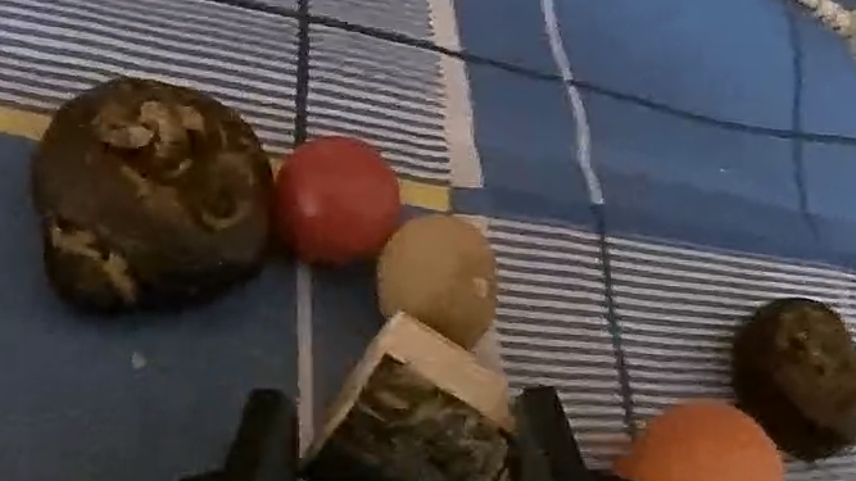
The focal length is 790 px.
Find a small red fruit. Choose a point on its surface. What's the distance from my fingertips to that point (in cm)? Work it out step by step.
Where the fingertips would meet: pixel (397, 407), depth ≈ 13.1 cm
Small red fruit: pixel (336, 198), depth ≈ 15.0 cm
Forward = object depth - fingertip depth = 15.0 - 13.1 = 1.9 cm
Right of the fingertips ≈ -1.2 cm
Down from the fingertips ≈ -3.6 cm
Straight-line distance = √(forward² + right² + down²) = √(1.9² + (-1.2)² + (-3.6)²) = 4.2 cm
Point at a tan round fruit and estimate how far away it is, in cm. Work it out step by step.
Pixel: (435, 266)
Opposite edges: (383, 250), (497, 296)
Span in pixels = √((497 - 383)² + (296 - 250)²) = 123 px
Actual span ≈ 2.4 cm
Depth = focal length · actual span / span in pixels = 790 · 2.4 / 123 = 15.4 cm
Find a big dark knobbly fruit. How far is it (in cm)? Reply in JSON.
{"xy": [150, 208], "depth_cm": 12.9}
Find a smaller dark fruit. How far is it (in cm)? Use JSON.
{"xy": [801, 375], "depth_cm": 17.2}
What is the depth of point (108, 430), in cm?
12.7
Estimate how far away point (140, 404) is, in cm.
13.2
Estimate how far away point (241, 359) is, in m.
0.144
